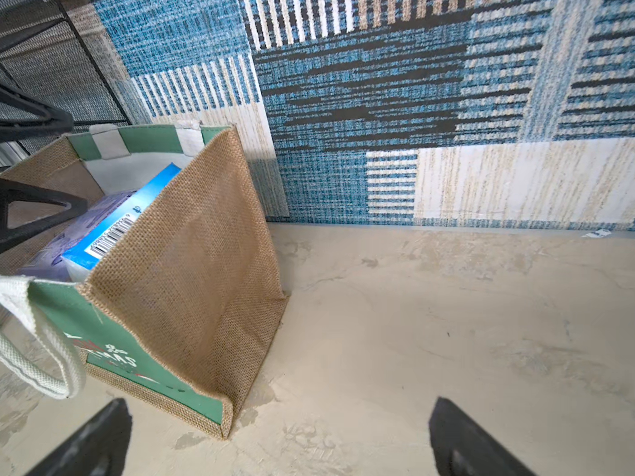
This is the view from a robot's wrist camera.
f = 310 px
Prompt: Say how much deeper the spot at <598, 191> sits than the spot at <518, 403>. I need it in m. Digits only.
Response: 0.120

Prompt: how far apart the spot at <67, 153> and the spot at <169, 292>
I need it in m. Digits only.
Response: 0.265

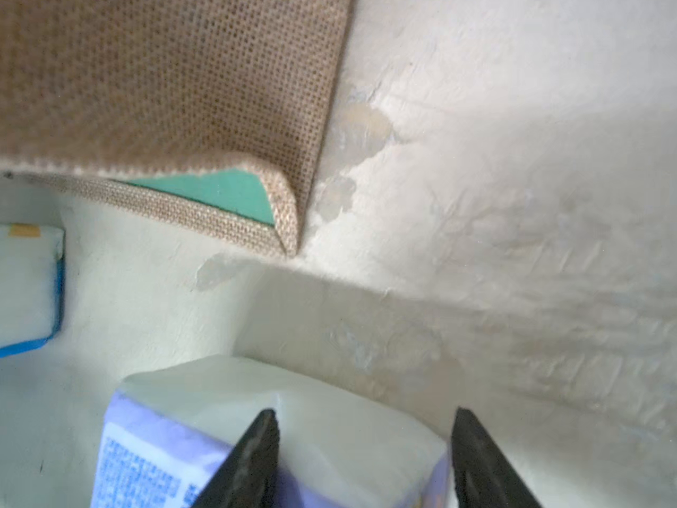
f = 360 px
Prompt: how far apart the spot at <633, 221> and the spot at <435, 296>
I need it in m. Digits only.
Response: 0.063

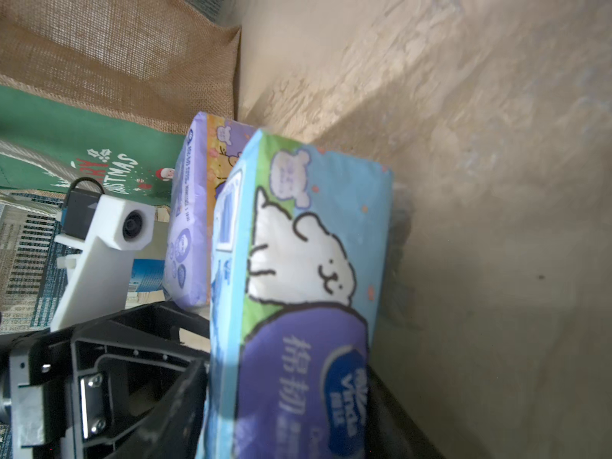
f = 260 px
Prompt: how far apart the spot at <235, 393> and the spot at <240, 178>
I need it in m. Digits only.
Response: 0.056

